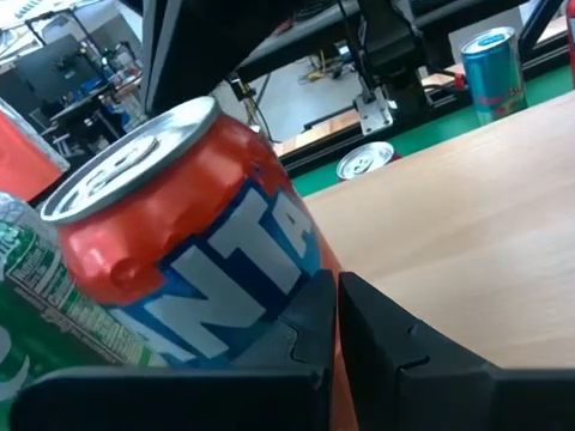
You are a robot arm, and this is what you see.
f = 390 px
<question>how far apart point (19, 229) and point (241, 321)
A) 113 mm
B) 71 mm</question>
<answer>A) 113 mm</answer>
<question>From where this photo was taken, how far away is point (108, 231)?
A) 89 mm
B) 192 mm</question>
<answer>A) 89 mm</answer>
<question>What is the depth value of point (449, 278)?
A) 321 mm
B) 93 mm
C) 173 mm</question>
<answer>C) 173 mm</answer>
<question>For this image, is point (241, 321) less than 50 mm away from the camera?
A) Yes
B) No</question>
<answer>B) No</answer>
